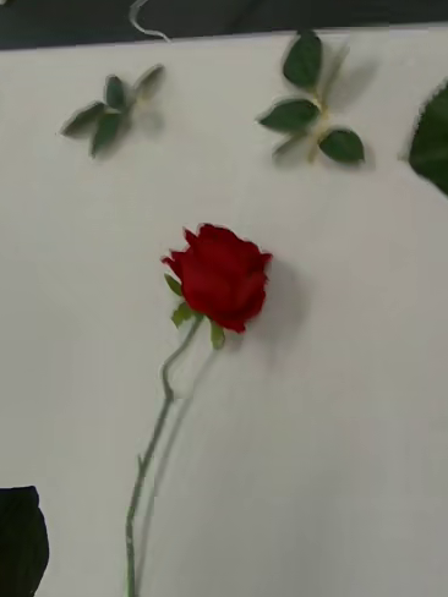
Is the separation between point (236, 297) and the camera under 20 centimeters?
no
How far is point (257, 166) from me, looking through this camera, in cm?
42.5 centimeters
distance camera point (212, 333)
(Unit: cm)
39.2 centimeters
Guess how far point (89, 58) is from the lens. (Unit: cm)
58.6 centimeters
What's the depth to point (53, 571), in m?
0.446 meters
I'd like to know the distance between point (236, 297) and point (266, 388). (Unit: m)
0.078 meters
